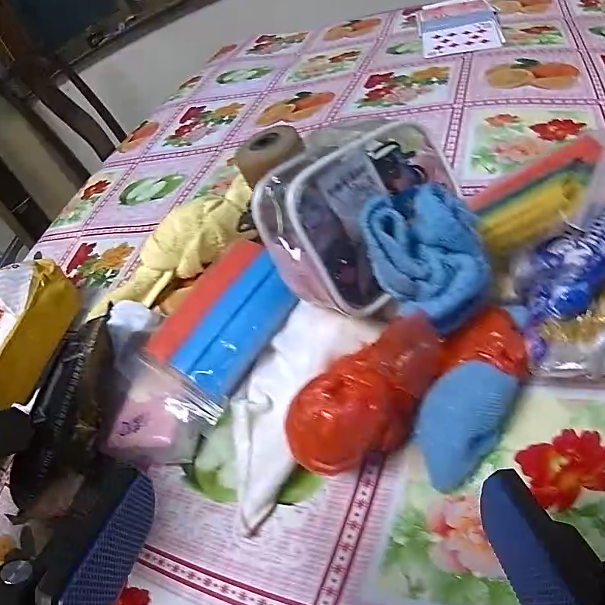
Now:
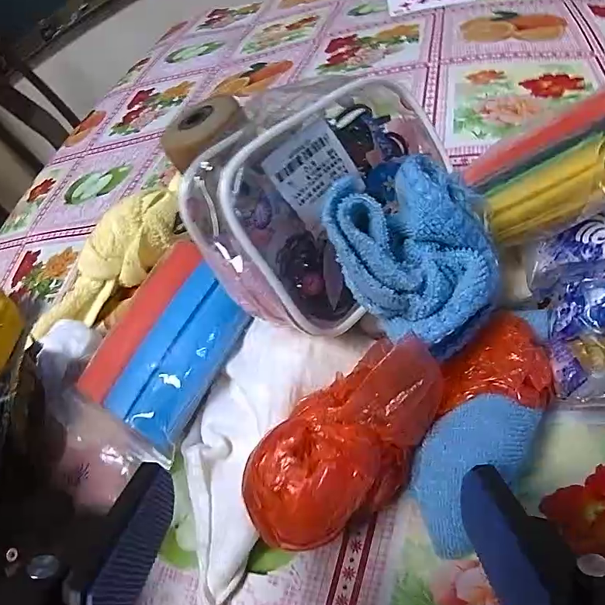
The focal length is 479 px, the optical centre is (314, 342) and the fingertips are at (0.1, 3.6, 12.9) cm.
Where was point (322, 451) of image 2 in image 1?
[349, 391]
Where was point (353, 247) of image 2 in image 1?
[381, 245]
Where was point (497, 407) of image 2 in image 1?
[482, 372]
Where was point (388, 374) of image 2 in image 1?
[400, 340]
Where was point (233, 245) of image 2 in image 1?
[293, 240]
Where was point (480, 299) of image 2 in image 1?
[471, 289]
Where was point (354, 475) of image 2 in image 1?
[373, 408]
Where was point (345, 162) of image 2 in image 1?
[379, 185]
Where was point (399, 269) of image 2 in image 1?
[414, 263]
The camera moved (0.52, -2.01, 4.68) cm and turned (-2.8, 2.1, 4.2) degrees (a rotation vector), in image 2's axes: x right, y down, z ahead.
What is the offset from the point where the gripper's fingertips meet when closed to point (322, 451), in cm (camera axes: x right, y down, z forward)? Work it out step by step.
Same point in image 1: (349, 391)
Lens distortion: small
Corrected for the turn = (349, 391) rotated by (2.8, -2.1, -4.2) degrees = (334, 365)
Disparity in y = 365 - 451 = -86 px
Pixels from centre = 365 - 342 = 23 px
Depth = (focal length * move down - pixels from centre * move ahead) / disparity = (479 * (-2.01) - 23 * 4.68) / (-86) = (-962.79 - 107.64) / (-86) = -1070.43 / (-86) = 12.4 cm
Right of the camera = (x - centre x) * depth / focal length = (322 - 314) * 12.4 / 479 = 0.2 cm
Down from the camera = (y - centre y) * depth / focal length = (451 - 342) * 12.4 / 479 = 2.8 cm
From the fingertips = (right, down, depth) - fingertips = (0.2, 2.8, 12.4) - (0.1, 3.6, 12.9) = (0.1, -0.8, -0.5) cm
Between the fingers? yes
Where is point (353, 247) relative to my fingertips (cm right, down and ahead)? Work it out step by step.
Same point in image 1: (381, 245)
Lens distortion: too large to triangulate
Depth by eye ≈ 12.0 cm
Right of the camera = (x - centre x) * depth / focal length = (353 - 314) * 12.0 / 479 = 1.0 cm
Down from the camera = (y - centre y) * depth / focal length = (247 - 342) * 12.0 / 479 = -2.4 cm
From the fingertips = (right, down, depth) - fingertips = (1.0, -2.4, 12.0) - (0.1, 3.6, 12.9) = (0.9, -6.0, -0.9) cm
Between the fingers? no
